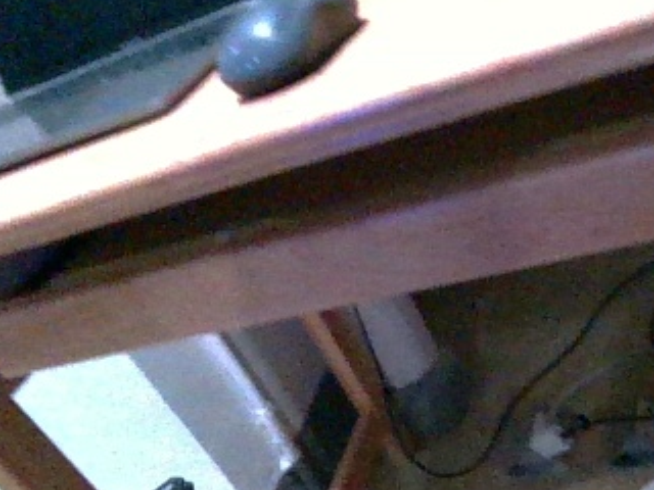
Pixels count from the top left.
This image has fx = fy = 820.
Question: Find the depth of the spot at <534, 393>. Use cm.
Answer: 139.2 centimeters

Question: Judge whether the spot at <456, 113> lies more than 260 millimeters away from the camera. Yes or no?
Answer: yes

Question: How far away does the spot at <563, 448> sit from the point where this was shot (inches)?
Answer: 47.8 inches

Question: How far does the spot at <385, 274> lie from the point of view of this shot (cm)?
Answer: 41.0 centimeters

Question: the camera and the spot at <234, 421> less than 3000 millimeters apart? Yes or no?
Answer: yes

